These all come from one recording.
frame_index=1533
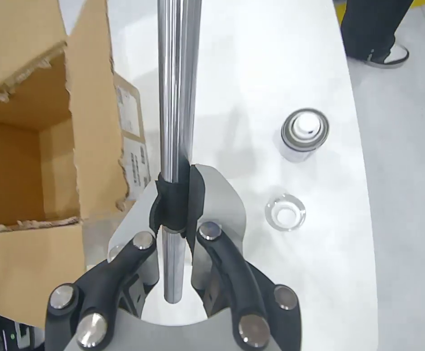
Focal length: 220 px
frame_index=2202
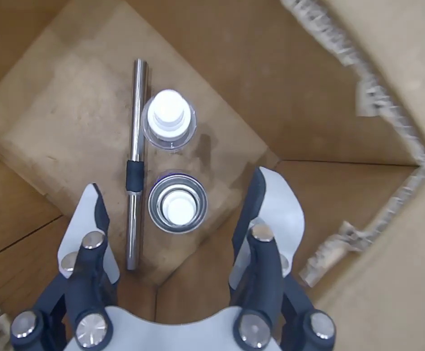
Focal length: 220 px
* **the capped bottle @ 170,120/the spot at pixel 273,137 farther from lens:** the spot at pixel 273,137
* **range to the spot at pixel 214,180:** 25.9 cm
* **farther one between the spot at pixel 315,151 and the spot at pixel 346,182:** the spot at pixel 315,151
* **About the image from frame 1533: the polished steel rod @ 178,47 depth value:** 8.3 cm
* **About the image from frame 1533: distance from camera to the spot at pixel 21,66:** 27.6 cm
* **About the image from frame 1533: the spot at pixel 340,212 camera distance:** 30.3 cm
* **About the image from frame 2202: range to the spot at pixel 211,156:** 25.5 cm
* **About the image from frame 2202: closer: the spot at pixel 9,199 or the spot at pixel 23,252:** the spot at pixel 23,252
